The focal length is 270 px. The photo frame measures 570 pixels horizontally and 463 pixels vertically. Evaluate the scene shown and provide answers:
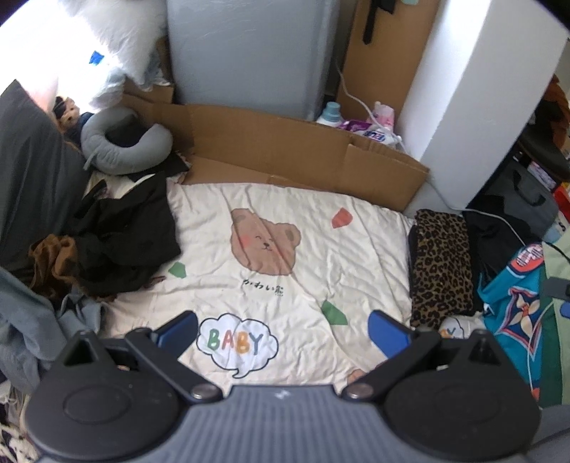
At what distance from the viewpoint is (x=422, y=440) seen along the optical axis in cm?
3.8

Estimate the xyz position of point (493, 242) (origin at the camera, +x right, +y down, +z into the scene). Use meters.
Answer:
(0.696, -0.023, 0.680)

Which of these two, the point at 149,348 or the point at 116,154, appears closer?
the point at 149,348

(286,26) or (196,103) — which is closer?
(286,26)

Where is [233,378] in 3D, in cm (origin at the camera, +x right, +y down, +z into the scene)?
(-11.2, 27.2, 49.6)

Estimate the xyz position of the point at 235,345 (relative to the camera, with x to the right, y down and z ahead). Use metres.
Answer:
(-0.111, 0.209, 0.532)

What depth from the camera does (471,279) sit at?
24.62 inches

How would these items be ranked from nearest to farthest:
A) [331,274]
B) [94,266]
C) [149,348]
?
[149,348] → [94,266] → [331,274]

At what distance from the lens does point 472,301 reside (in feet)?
1.942

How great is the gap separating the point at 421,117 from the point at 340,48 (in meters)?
0.379

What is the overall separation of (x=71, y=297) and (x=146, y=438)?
2.203 ft

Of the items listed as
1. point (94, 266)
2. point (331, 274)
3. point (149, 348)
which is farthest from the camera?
point (331, 274)

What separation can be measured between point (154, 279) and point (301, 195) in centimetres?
48.1

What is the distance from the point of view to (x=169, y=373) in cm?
6.6

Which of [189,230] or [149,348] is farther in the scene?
[189,230]

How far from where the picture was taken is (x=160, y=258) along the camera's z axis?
0.591m

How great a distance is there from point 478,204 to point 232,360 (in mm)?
955

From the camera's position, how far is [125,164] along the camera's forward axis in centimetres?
62.9

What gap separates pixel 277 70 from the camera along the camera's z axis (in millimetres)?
583

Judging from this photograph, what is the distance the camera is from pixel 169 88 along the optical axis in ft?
2.078

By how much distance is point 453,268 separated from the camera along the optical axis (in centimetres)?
61.7

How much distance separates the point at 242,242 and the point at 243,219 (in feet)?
0.240

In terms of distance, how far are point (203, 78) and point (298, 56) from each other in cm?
29.0
